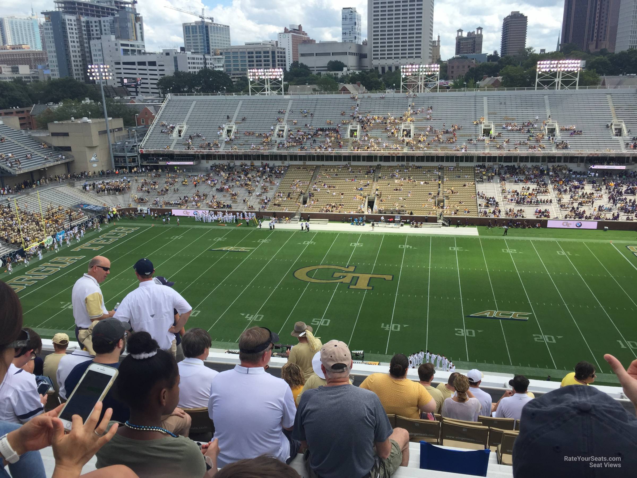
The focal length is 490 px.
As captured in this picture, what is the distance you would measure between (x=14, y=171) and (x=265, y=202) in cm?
2193

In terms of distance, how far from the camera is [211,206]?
148 feet

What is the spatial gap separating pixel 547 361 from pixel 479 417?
43.1ft

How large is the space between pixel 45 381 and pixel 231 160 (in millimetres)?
48585

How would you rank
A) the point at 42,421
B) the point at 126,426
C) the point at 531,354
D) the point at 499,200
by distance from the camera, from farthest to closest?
the point at 499,200 → the point at 531,354 → the point at 126,426 → the point at 42,421

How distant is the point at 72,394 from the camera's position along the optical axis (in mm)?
2895

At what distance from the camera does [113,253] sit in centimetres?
3319

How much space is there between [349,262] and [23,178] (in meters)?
34.1

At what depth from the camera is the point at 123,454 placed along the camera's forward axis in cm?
300

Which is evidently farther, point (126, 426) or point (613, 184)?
point (613, 184)

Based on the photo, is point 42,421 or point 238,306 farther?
point 238,306

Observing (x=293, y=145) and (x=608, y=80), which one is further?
(x=608, y=80)

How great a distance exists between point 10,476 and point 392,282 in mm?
25358

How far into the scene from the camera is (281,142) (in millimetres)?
51969

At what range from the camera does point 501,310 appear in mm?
23219

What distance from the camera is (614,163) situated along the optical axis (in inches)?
1742

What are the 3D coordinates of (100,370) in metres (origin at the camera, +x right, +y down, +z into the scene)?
(-1.29, 0.78, 2.91)

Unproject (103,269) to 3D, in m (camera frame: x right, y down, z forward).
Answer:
(-3.35, 0.48, 7.66)

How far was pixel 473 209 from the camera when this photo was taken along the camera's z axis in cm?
4091

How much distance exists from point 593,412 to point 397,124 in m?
51.6

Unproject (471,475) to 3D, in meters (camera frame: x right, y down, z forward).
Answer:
(1.28, 1.97, 4.11)

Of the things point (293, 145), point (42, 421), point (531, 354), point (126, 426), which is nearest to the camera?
point (42, 421)

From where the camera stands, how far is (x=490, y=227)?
38.4 meters
